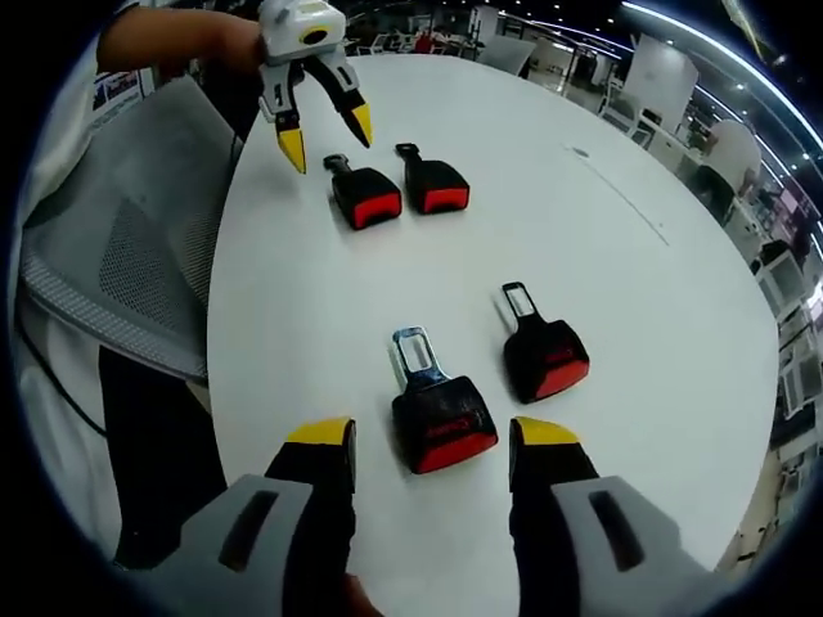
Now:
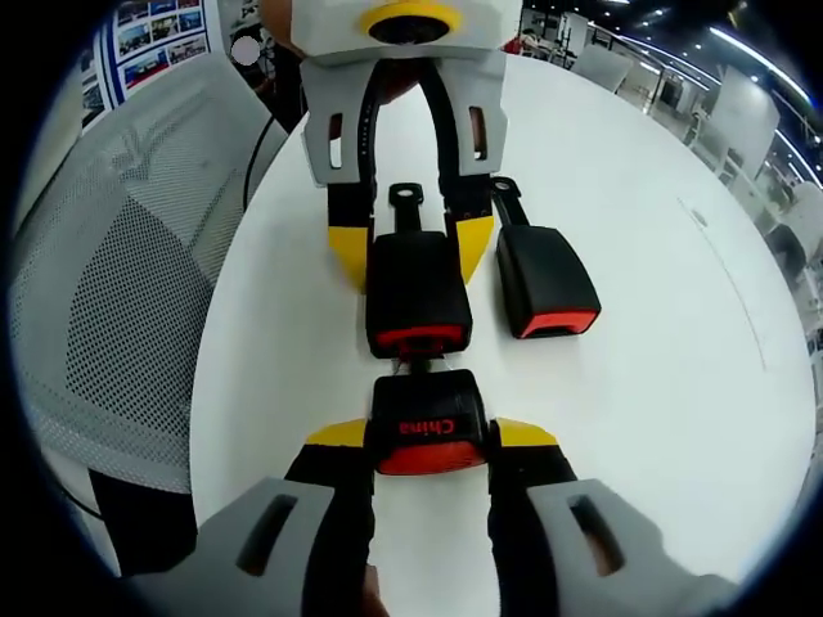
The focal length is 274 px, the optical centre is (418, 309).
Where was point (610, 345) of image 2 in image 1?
[486, 219]
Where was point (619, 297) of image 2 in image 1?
[492, 198]
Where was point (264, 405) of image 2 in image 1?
[267, 280]
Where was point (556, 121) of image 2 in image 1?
[449, 105]
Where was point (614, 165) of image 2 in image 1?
[497, 128]
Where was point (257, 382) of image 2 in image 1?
[261, 270]
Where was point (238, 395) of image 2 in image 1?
[247, 281]
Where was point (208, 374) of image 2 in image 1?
[221, 279]
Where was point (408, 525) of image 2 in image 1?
[372, 320]
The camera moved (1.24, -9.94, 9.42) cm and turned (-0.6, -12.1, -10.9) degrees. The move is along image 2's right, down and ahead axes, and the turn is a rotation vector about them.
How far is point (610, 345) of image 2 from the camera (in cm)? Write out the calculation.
Same point in image 1: (486, 219)
Lens distortion: too large to triangulate
Estimated depth ≈ 15.0 cm
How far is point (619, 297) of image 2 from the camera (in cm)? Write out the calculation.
Same point in image 1: (492, 198)
Lens distortion: too large to triangulate
Estimated depth ≈ 17.1 cm
